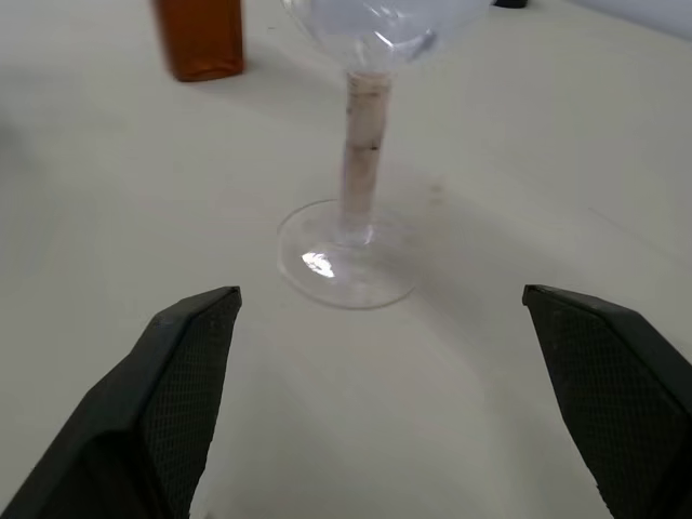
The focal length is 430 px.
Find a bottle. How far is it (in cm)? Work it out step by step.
Pixel: (200, 29)
Opposite edges: (162, 41), (242, 38)
Size in pixels = sqrt((242 - 162)**2 + (41 - 38)**2) = 80 px
Actual size ~ 5.6 cm
Depth = focal length * actual size / size in pixels = 430 * 5.6 / 80 = 30.1 cm
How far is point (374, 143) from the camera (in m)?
0.145
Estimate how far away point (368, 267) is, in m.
0.193
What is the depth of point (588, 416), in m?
0.076
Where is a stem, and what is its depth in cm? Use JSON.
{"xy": [369, 89], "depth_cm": 13.0}
